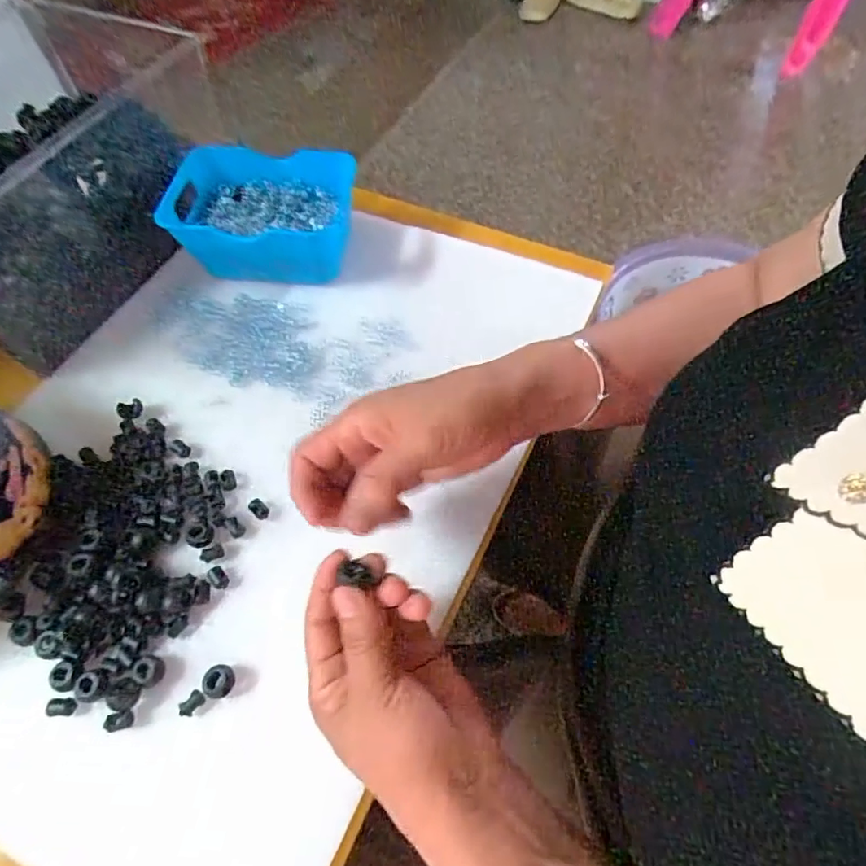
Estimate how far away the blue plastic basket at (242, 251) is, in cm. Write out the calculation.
Edge pixels: (153, 216), (351, 216)
True size ≈ 17.5 cm
Size in pixels = 351 - 153 = 198 px
Focal length ≈ 540 px
Depth = focal length × true size / size in pixels = 540 × 17.5 / 198 = 47.7 cm
